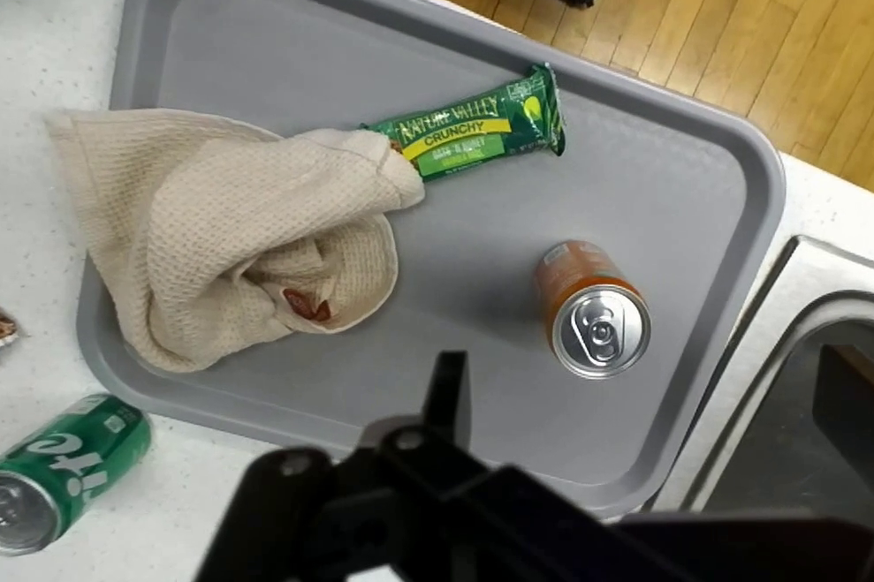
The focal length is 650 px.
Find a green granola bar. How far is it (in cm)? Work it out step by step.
Position in the image: (481, 127)
Endpoints: (406, 159), (559, 105)
Size in pixels = √((559 − 406)² + (159 − 105)²) = 162 px
Real size ≈ 9.9 cm
Distance = focal length × real size / size in pixels = 650 × 9.9 / 162 = 39.7 cm
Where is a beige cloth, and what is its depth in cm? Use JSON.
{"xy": [216, 221], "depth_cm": 33.6}
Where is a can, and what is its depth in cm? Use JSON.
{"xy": [600, 329], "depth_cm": 34.2}
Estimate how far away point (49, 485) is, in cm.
35.5
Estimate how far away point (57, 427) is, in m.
0.395
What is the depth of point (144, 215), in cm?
40.5
